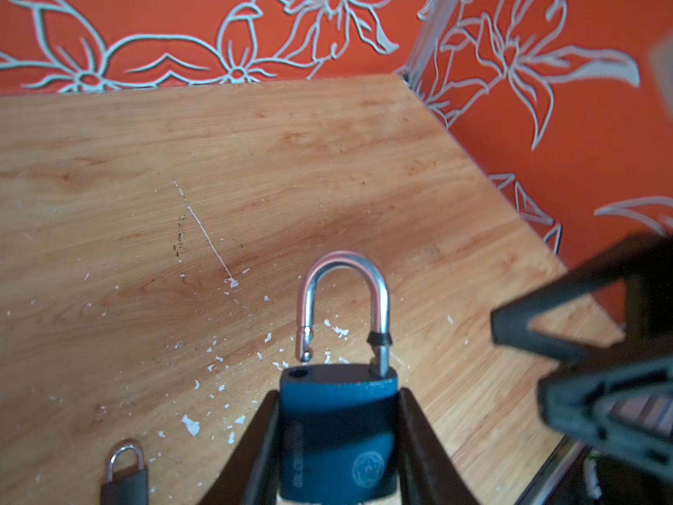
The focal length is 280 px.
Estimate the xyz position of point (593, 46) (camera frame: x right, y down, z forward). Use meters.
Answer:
(0.427, -0.320, 0.459)

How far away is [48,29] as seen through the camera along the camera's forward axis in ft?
1.228

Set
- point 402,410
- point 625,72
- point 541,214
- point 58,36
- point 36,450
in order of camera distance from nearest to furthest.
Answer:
point 402,410
point 36,450
point 58,36
point 625,72
point 541,214

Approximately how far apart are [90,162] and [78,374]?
0.257 m

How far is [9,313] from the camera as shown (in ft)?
0.908

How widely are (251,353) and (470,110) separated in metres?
0.686

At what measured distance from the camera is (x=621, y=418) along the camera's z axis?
85 millimetres

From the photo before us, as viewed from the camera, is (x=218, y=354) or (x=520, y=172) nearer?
(x=218, y=354)

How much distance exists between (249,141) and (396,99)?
1.234 feet

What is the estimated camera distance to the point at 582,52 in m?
0.473

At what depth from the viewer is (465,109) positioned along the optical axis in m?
0.674

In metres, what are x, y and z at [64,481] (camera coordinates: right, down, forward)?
(-0.222, 0.174, 0.237)

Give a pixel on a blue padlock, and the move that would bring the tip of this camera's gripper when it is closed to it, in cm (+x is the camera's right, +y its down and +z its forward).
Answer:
(336, 420), offset (0.1, -0.2, -1.0)

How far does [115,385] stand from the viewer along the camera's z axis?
0.896 feet

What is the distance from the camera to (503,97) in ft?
1.962

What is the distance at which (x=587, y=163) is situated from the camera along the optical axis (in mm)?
514

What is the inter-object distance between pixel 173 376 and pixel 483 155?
28.59 inches

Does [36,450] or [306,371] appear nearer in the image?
[306,371]
